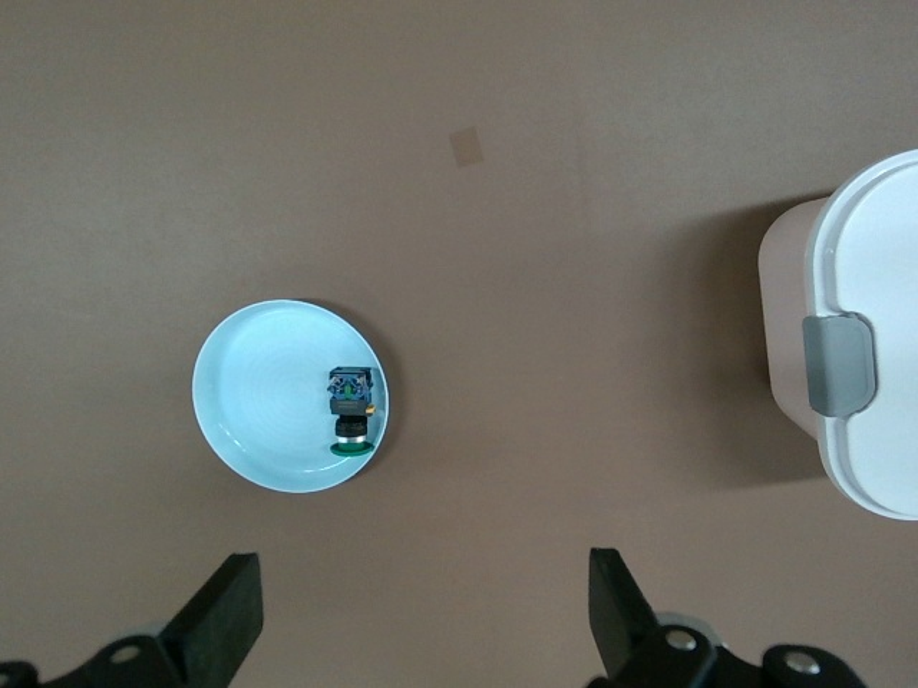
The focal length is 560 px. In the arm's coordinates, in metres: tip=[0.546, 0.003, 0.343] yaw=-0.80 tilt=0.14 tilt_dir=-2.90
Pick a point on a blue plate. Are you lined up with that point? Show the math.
Blue plate: pixel (257, 417)
Spot straight below the gripper: (479, 338)
Error right in the picture ~ -0.214 m
Error up in the picture ~ -0.075 m
Picture right, in the arm's axes = (cos(yaw), sin(yaw)) = (cos(-0.80), sin(-0.80)) = (0.697, -0.717)
Picture up, in the arm's axes = (-sin(yaw), cos(yaw)) = (0.717, 0.697)
Move = error right * picture right + error up * picture up = -0.214 * (0.697, -0.717) + (-0.075) * (0.717, 0.697) = (-0.203, 0.101) m
Goal = tip + move = (0.546, 0.003) + (-0.203, 0.101) = (0.343, 0.104) m
Length of the move = sqrt((-0.203)**2 + 0.101**2) = 0.227 m
Lined up (within 0.02 m)? 0.227 >= 0.02, so no
